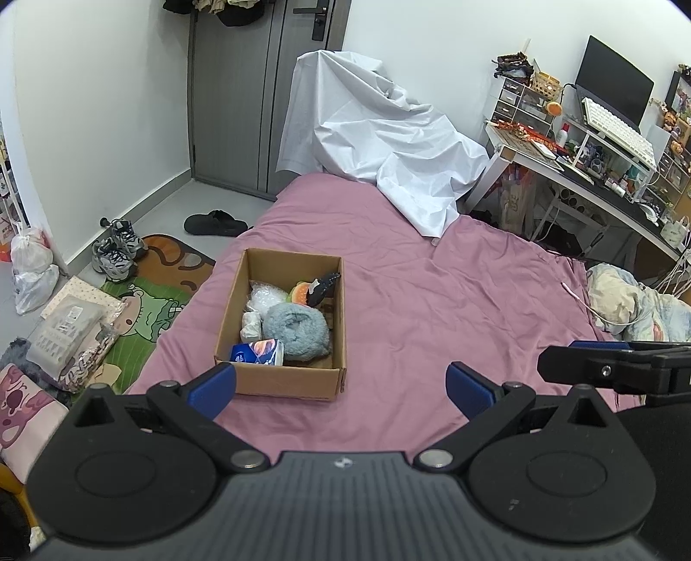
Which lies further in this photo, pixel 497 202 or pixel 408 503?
pixel 497 202

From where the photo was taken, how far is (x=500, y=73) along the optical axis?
839 millimetres

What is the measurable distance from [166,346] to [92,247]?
1069mm

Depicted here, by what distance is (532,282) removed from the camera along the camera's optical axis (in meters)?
0.69

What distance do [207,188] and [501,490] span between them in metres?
1.85

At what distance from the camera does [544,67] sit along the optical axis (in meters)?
0.79

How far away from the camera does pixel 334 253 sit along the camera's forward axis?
64.2cm

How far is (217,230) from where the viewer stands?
4.318ft

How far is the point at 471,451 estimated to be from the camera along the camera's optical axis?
6.0 cm

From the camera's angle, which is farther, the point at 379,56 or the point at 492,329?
the point at 379,56

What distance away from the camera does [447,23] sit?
2.729ft

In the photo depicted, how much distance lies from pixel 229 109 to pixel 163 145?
0.39m

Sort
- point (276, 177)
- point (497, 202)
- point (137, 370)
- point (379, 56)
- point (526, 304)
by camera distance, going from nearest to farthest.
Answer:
1. point (526, 304)
2. point (137, 370)
3. point (379, 56)
4. point (497, 202)
5. point (276, 177)

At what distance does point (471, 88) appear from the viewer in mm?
974

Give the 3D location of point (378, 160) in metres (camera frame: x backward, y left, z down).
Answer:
(-0.887, -0.106, -0.373)

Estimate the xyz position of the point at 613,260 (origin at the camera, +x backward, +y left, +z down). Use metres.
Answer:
(-1.178, -1.361, -0.137)

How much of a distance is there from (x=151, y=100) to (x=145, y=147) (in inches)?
9.09

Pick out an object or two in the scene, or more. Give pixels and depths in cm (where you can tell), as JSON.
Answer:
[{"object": "cartoon rug", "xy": [151, 302], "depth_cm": 102.1}, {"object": "clear crinkly bag", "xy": [266, 298]}, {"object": "keyboard", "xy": [618, 130]}, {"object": "orange plush", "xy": [298, 292], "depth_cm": 50.4}, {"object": "cluttered desk", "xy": [605, 173], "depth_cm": 84.7}, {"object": "blue tissue pack", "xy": [258, 352], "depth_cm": 40.3}]
